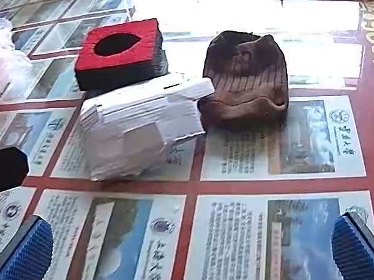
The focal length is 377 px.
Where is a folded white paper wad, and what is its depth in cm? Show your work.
Location: (139, 128)
Opposite edges: (82, 145), (197, 111)
Size in pixels = sqrt((197 - 82)^2 + (145 - 111)^2) = 120 px
Real size: about 7.7 cm
Distance = focal length * real size / size in pixels = 377 * 7.7 / 120 = 24.2 cm
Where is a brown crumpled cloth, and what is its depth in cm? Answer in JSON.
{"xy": [243, 76], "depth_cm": 26.7}
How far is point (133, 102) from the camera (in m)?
0.247
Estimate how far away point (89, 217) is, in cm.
21.3
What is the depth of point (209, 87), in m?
0.248
